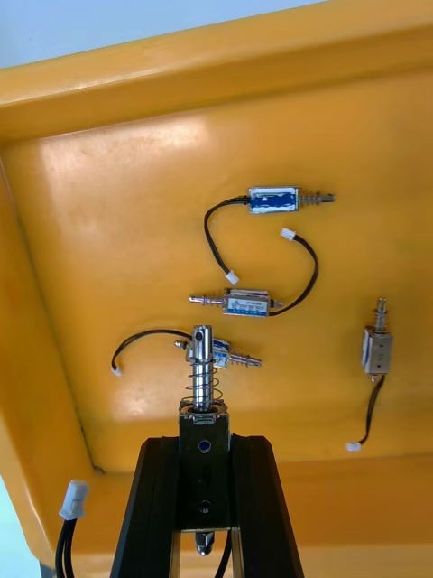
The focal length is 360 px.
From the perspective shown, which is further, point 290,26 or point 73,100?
point 73,100

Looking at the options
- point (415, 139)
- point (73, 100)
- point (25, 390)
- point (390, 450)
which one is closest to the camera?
point (73, 100)

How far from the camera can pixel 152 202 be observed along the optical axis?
230mm

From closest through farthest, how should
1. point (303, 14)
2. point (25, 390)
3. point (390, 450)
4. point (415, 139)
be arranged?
point (303, 14)
point (415, 139)
point (25, 390)
point (390, 450)

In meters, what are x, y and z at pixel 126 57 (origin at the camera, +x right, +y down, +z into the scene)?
(-0.034, -0.093, 0.146)

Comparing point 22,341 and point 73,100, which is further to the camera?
point 22,341

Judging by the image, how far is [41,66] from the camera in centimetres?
14.8

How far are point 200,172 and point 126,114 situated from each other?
54mm

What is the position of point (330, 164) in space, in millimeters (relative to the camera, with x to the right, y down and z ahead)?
(75, -70, 215)

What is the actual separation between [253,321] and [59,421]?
0.162 meters

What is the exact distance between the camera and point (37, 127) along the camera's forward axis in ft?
0.649

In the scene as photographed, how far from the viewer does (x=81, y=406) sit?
0.925 ft

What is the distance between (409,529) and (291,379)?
11.5 centimetres

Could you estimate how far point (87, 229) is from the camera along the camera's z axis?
0.238 metres

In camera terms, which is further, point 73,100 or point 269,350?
point 269,350

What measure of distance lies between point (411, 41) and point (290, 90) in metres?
0.065

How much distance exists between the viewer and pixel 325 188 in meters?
0.219

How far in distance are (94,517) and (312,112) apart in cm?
32.1

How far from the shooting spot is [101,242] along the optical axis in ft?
0.786

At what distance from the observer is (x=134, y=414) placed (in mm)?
281

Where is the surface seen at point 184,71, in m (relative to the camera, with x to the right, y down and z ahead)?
(-0.010, -0.088, 0.149)

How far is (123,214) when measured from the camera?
0.764 ft

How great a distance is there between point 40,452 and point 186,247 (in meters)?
0.172
